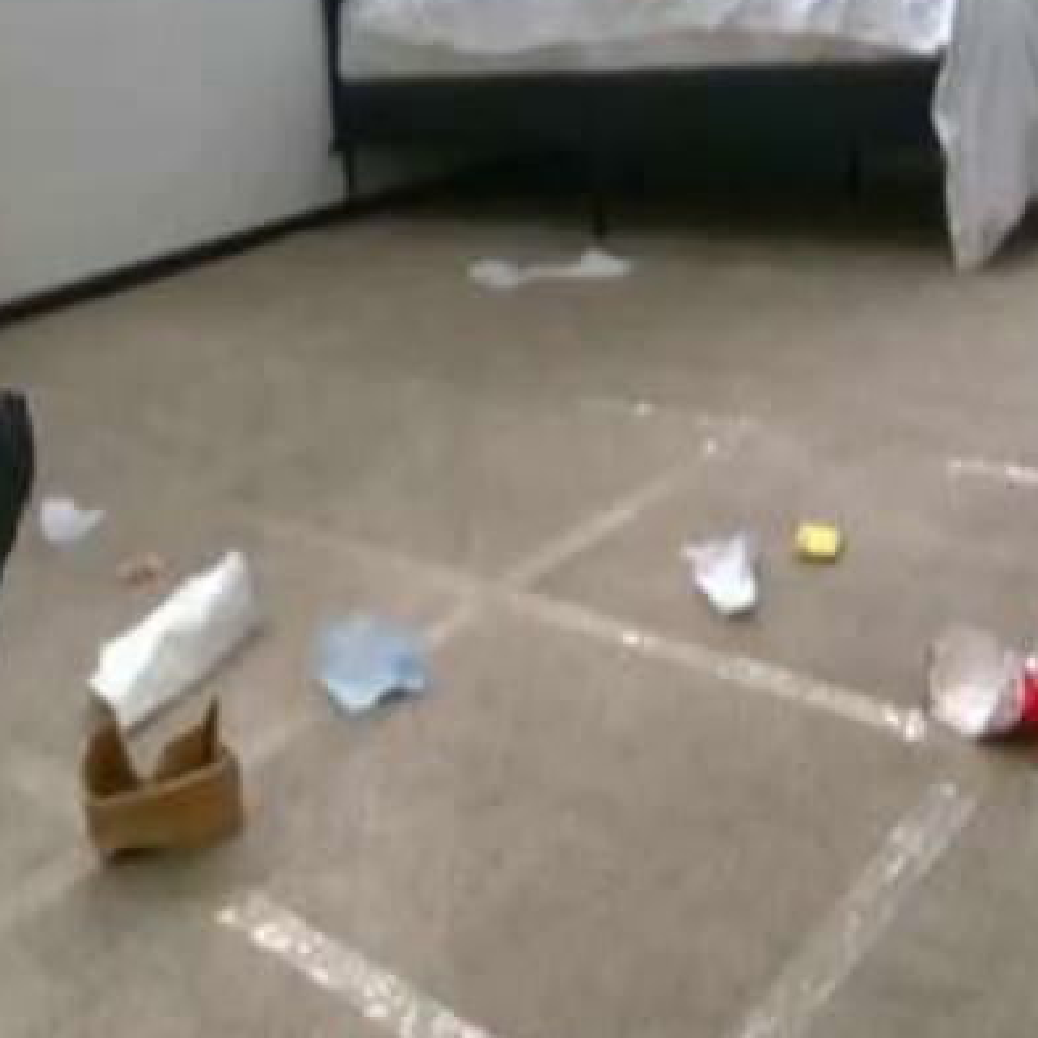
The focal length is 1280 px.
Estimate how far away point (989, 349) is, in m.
2.133
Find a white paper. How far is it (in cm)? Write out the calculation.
Position in the image: (212, 614)
Edge pixels: (106, 701), (252, 583)
Size in the image = √((252 − 106)² + (701 − 583)²) = 188 px
Physical size ≈ 22.0 cm
Depth = focal length × physical size / size in the image = 1280 × 22.0 / 188 = 149.8 cm
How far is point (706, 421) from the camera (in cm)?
197.8
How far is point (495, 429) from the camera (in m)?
2.080
